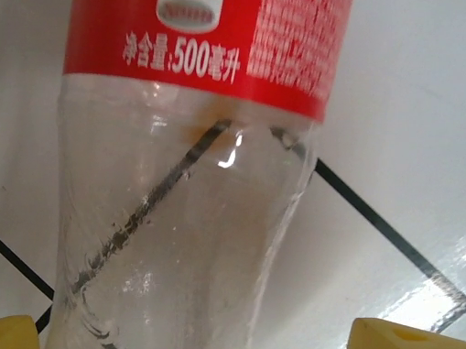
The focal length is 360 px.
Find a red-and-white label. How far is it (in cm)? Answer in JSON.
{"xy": [257, 40], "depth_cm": 5.9}
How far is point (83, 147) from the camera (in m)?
0.126
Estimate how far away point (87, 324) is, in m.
0.135
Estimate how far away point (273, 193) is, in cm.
12.1
